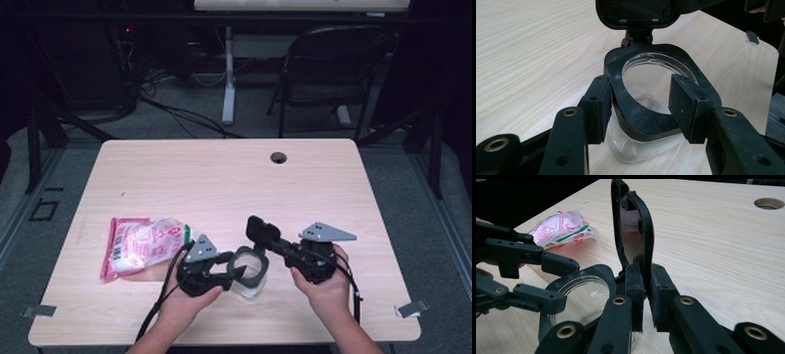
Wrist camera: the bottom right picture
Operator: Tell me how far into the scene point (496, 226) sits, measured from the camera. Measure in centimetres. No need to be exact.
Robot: approx. 16 cm
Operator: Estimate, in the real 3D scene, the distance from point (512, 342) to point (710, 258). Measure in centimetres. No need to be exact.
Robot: approx. 31 cm
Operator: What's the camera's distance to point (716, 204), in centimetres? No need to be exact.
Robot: approx. 35 cm
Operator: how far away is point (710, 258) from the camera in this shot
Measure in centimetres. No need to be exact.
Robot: approx. 25 cm
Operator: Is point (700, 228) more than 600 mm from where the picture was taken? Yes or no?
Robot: no
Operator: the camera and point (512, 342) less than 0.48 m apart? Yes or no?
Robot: yes
